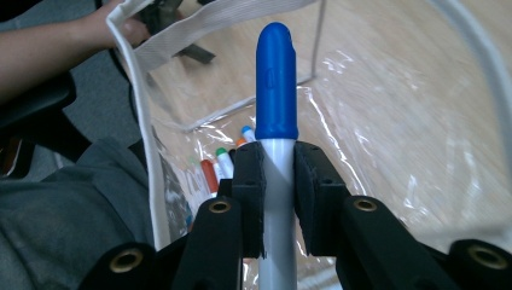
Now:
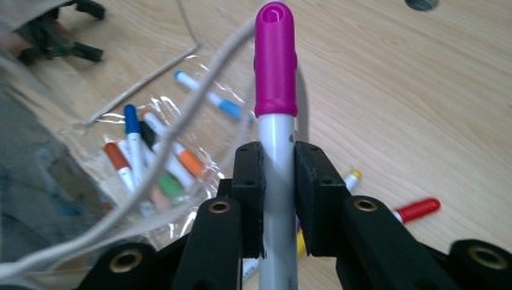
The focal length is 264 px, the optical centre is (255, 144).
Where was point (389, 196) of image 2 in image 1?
out of view
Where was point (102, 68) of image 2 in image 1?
[210, 72]
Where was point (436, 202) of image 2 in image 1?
out of view
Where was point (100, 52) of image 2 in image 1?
[212, 57]
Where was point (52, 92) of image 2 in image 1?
[158, 83]
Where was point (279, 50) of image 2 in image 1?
moved
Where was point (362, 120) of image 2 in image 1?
[474, 223]
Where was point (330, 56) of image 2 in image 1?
[457, 133]
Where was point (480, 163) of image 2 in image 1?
out of view
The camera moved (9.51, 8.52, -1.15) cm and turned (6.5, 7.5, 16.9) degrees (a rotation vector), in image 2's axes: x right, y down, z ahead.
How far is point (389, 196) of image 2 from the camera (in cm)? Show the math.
Match in image 1: out of view, so can't triangulate
Estimated depth ≈ 29.5 cm
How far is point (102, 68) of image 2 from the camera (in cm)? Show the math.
Match in image 1: (210, 72)
Lens distortion: small
Corrected for the turn = (210, 72) rotated by (-6.5, -7.5, -16.9) degrees = (160, 122)
Disparity in x = 160 - 102 = 58 px
Pixels from centre = 160 - 255 = -95 px
Depth = (focal length * move right - pixels from centre * move ahead) / disparity = (264 * 9.51 - (-95) * (-1.15)) / 58 = (2510.64 - 109.25) / 58 = 2401.39 / 58 = 41.4 cm
